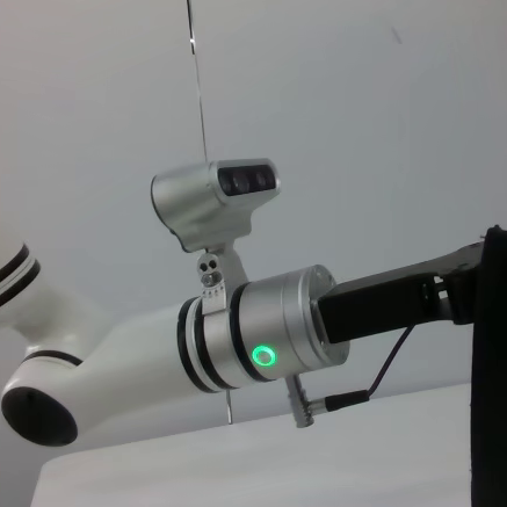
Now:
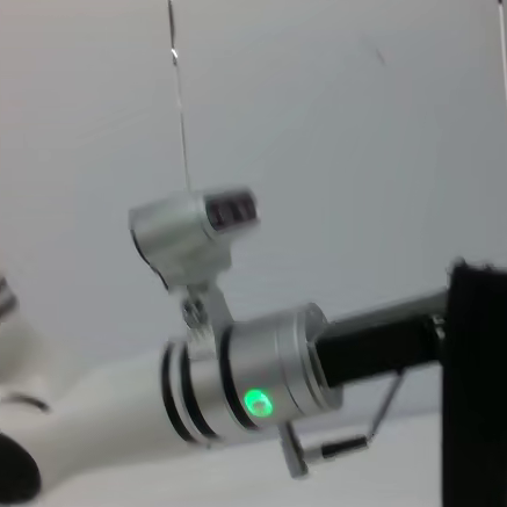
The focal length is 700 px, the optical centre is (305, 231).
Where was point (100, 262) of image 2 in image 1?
[122, 250]
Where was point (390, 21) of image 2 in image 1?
[407, 4]
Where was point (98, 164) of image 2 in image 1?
[118, 152]
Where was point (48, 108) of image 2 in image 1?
[68, 97]
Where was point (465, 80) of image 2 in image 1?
[484, 63]
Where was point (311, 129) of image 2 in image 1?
[329, 114]
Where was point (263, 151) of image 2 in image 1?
[282, 137]
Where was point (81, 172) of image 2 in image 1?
[102, 160]
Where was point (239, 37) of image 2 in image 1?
[256, 23]
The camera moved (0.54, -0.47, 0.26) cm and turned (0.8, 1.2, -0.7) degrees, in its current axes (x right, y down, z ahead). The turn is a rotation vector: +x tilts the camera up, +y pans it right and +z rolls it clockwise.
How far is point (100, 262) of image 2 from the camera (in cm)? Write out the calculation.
Match in image 1: (122, 250)
Lens distortion: small
Corrected for the turn = (122, 250) rotated by (-0.8, -1.2, 0.7) degrees = (106, 258)
Shift in x = 106 - 100 = 6 px, too small to triangulate
Estimated depth ≈ 78.3 cm
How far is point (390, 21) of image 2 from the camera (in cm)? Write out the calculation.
Match in image 1: (407, 4)
Lens distortion: small
Corrected for the turn = (407, 4) rotated by (-0.8, -1.2, 0.7) degrees = (394, 17)
Shift in x = 394 - 390 = 4 px, too small to triangulate
Estimated depth ≈ 85.3 cm
